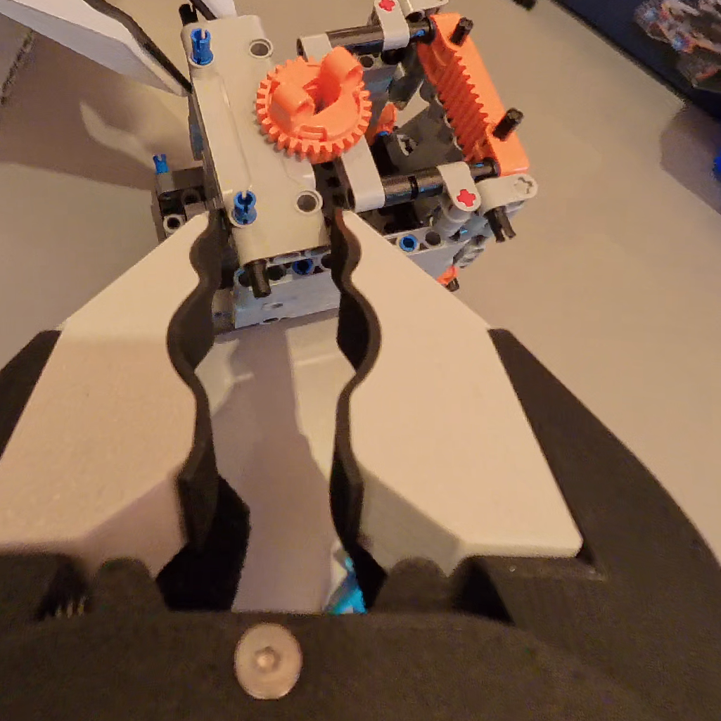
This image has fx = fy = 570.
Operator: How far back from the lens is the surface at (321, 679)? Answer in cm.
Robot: ~5.4 cm
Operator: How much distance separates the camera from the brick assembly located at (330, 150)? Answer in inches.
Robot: ~5.3 in
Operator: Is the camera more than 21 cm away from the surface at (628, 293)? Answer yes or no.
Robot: yes
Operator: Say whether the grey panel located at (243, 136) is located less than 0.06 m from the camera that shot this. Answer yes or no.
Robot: no
